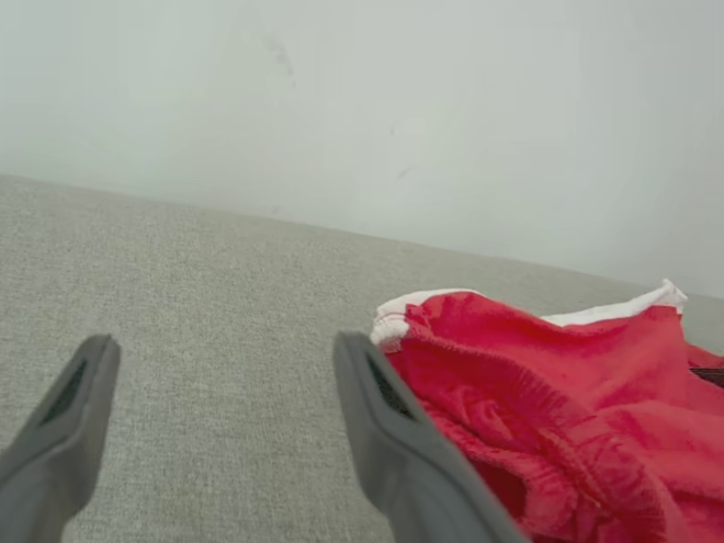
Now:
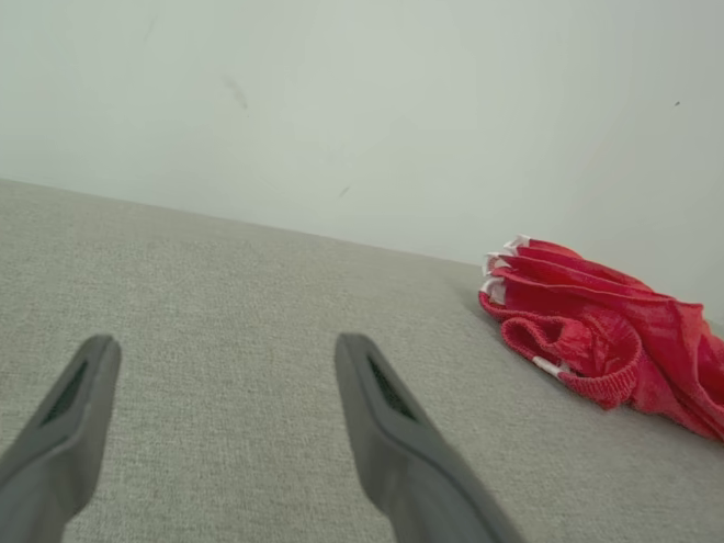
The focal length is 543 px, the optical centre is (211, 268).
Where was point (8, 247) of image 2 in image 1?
out of view
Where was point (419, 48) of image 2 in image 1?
[509, 4]
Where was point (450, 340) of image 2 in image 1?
hidden
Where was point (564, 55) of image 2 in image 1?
[687, 12]
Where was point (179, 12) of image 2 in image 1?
out of view
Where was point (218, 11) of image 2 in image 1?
out of view
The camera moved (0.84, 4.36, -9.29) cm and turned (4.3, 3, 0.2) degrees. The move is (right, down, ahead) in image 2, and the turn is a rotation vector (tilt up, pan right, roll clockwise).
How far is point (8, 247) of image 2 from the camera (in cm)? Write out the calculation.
Same point in image 1: out of view, so can't triangulate
Depth ≈ 33.4 cm
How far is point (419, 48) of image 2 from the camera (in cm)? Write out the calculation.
Same point in image 1: (509, 4)
Lens distortion: too large to triangulate
Depth ≈ 59.5 cm
